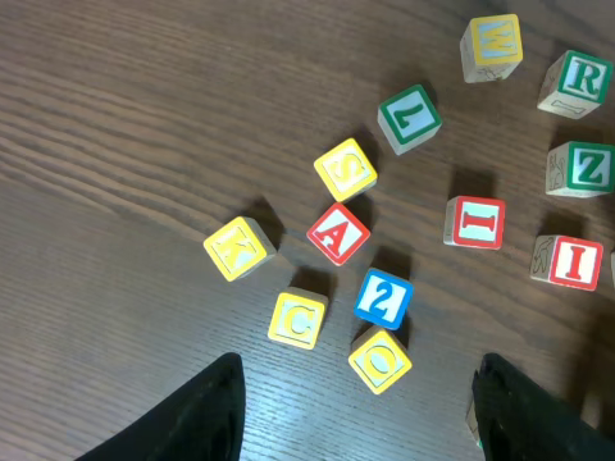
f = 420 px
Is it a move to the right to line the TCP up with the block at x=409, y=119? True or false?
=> True
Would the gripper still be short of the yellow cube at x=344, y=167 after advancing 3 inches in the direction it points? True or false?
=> True
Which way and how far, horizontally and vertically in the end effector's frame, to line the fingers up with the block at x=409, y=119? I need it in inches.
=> right: 1.3, up: 0.8
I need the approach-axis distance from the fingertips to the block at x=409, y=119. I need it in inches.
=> 7.5
